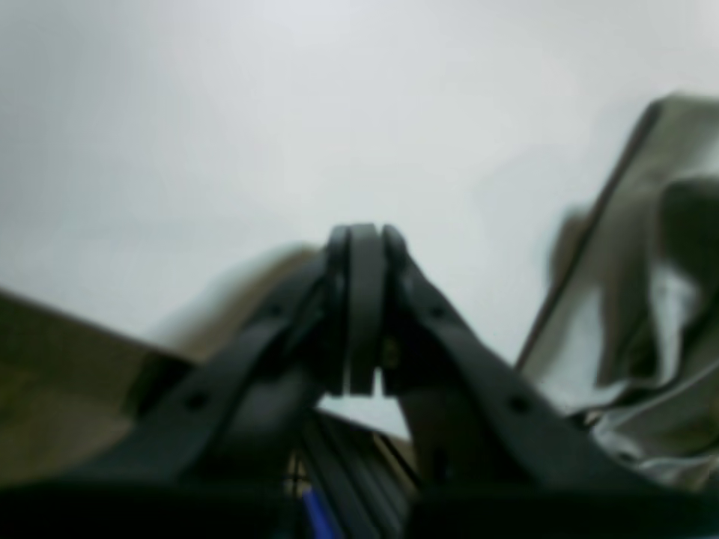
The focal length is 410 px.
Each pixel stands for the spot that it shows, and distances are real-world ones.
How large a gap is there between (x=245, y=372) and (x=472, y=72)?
4.65 inches

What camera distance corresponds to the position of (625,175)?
18.1 centimetres

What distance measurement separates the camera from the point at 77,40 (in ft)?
0.288

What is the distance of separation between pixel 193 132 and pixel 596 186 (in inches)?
6.39

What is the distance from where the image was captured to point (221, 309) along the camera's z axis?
0.122 meters

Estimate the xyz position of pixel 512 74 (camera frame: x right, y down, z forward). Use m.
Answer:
(0.053, -0.067, 0.141)

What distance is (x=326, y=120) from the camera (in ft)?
0.384

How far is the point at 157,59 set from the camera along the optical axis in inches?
3.74

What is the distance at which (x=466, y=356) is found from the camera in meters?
0.073

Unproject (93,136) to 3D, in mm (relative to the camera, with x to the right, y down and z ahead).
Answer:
(-62, -31, 95)

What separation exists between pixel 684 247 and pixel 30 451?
1.047m

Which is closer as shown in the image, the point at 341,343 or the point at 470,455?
the point at 470,455

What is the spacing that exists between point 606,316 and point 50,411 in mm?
947

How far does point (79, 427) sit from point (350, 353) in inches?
36.99

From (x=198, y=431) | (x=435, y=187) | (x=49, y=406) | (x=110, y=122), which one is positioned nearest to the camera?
(x=198, y=431)

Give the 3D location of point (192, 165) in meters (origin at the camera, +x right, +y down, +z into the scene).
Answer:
(-0.043, -0.027, 0.105)

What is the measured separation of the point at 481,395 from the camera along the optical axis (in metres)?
0.064

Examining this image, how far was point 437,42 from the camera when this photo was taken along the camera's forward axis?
124mm

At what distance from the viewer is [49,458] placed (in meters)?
0.790

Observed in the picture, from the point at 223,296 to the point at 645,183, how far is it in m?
0.181

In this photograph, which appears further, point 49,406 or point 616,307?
point 49,406

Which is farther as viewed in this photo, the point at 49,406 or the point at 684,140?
the point at 49,406

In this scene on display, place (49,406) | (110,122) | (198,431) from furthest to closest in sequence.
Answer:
(49,406) > (110,122) > (198,431)
